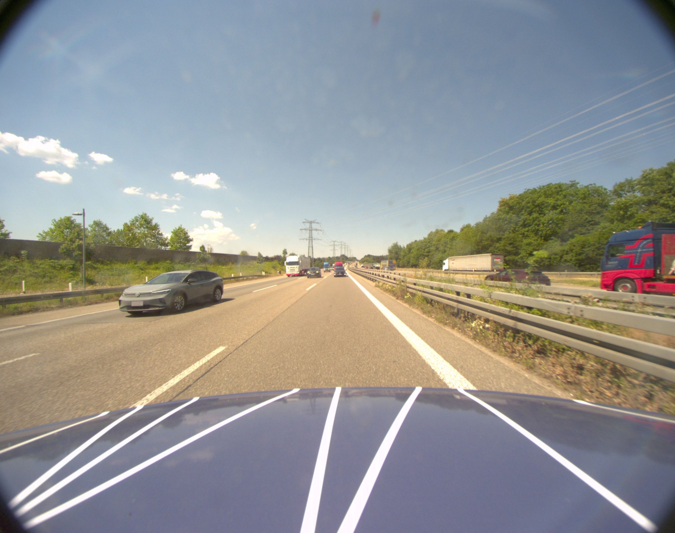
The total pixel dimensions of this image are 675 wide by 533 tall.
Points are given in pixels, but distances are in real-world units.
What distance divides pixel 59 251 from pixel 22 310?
2655 centimetres

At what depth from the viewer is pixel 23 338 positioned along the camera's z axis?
256 inches

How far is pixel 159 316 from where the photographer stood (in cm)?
899

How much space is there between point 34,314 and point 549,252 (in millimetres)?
60264

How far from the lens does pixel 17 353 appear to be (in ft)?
17.4

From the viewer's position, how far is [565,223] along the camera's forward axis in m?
42.6

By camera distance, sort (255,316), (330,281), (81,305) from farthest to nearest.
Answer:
(330,281) > (81,305) > (255,316)

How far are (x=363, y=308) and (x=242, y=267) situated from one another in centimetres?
5696

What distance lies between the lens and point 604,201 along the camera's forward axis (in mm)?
42940

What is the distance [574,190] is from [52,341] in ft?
230

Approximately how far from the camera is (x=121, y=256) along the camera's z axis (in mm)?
34386

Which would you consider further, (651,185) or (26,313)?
(651,185)

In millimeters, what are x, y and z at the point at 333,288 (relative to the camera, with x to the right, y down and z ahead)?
(-404, 1447, 18014)

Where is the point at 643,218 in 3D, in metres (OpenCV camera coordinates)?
(39.42, -6.59, 30.65)

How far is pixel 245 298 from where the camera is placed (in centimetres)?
1350

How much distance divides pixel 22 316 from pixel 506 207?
75.0 meters

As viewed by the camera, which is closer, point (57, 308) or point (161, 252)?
point (57, 308)

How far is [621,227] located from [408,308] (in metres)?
45.7

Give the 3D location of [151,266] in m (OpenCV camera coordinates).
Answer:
(-29.47, -0.37, 37.38)

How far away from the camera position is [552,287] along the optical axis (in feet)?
43.8

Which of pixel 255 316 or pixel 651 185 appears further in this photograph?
pixel 651 185

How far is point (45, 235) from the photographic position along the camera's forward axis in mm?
44708

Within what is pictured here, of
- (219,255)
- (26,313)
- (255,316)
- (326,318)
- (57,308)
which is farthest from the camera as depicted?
(219,255)
